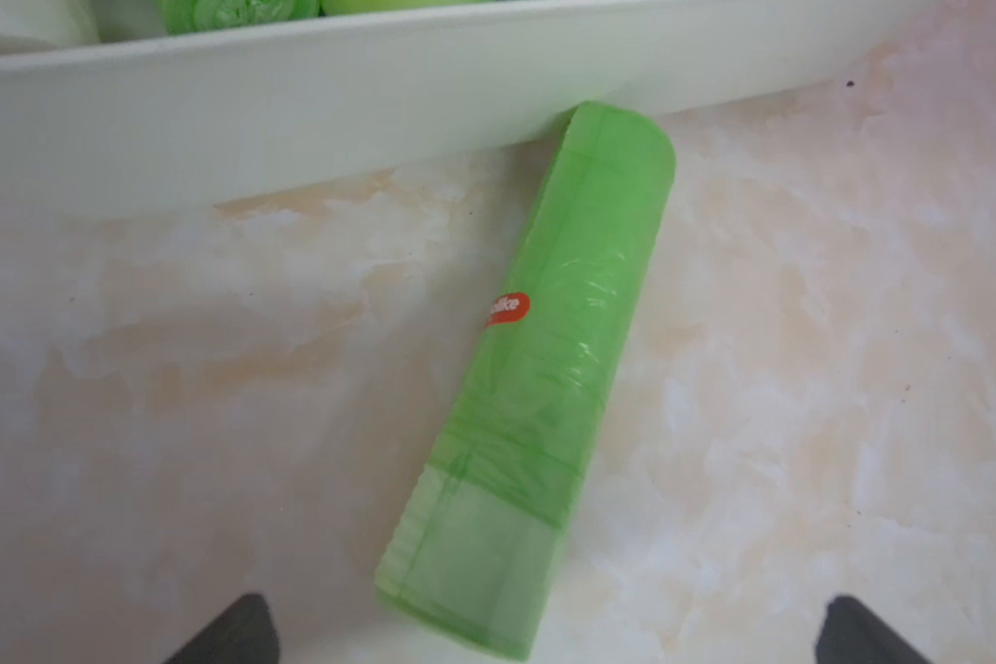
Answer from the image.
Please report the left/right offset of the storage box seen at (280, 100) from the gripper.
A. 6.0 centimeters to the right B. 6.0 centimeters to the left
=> B
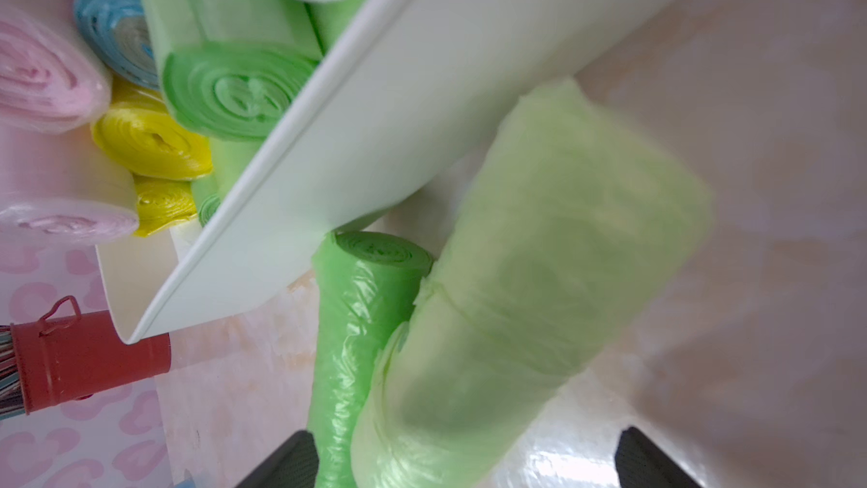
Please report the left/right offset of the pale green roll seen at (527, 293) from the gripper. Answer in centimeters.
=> 1.5 centimeters to the right
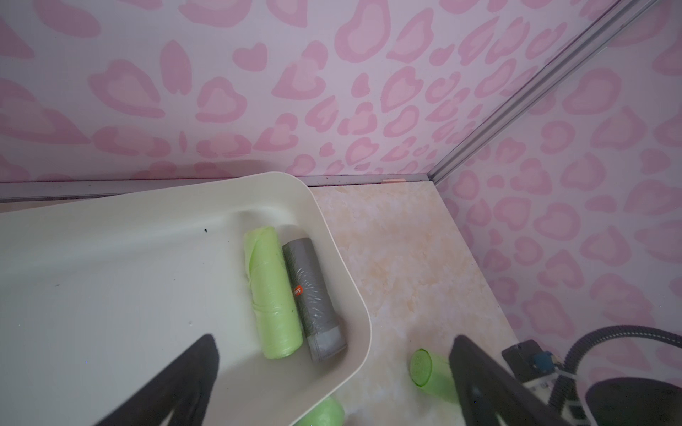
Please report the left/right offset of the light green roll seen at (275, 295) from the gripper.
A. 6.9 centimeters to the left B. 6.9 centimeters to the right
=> A
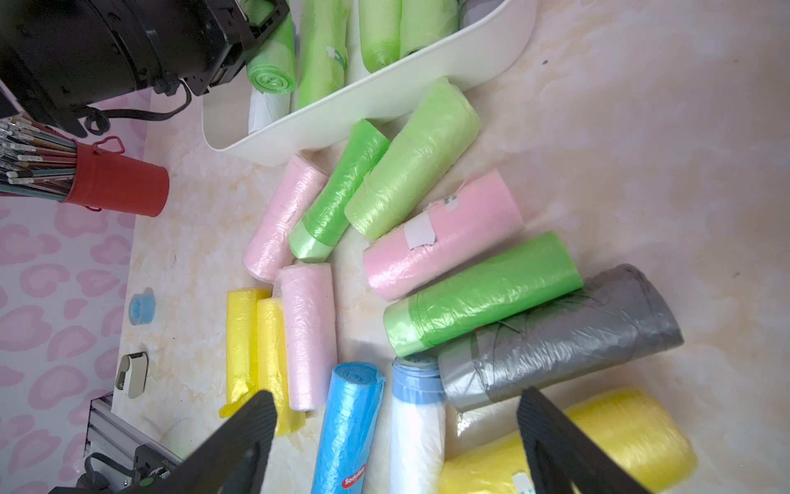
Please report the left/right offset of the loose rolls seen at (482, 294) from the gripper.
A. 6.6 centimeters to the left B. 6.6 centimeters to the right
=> B
